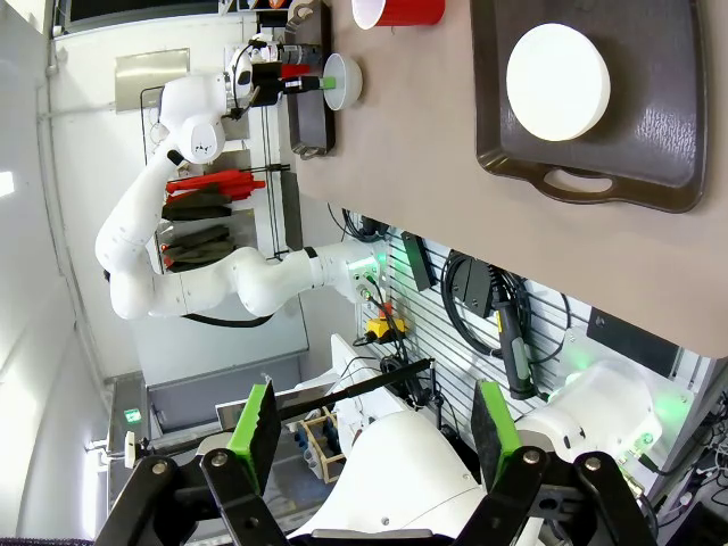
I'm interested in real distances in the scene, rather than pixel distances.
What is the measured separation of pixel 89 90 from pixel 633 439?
193.87 inches

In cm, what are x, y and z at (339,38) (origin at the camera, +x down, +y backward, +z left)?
(-52.7, -78.5, 5.5)

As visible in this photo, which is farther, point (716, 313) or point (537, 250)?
point (537, 250)

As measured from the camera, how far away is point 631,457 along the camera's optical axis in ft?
1.50

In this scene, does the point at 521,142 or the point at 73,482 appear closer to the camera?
the point at 521,142

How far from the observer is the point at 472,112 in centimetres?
50.1

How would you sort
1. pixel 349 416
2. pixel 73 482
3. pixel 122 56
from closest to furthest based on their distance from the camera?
1. pixel 349 416
2. pixel 73 482
3. pixel 122 56

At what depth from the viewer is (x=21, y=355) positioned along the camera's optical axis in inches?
93.40

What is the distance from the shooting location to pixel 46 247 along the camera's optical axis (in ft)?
10.54

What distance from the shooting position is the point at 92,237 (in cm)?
373.1

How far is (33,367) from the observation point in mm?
2527

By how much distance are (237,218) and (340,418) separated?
3.18m

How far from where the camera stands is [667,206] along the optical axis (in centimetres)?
27.6

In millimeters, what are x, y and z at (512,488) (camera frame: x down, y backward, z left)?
(49, -85, -35)

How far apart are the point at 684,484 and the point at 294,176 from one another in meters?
4.10

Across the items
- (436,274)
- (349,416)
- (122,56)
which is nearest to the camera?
(436,274)

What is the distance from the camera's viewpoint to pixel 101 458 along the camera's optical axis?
2.90 meters

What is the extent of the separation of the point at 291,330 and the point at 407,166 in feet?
13.82

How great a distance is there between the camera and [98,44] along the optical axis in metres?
3.25

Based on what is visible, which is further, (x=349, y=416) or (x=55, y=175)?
(x=55, y=175)

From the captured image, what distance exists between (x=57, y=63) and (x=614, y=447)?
523.5cm

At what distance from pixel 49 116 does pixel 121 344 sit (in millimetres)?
2671

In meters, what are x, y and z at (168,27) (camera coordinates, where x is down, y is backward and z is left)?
(-2.730, -3.488, 2.106)
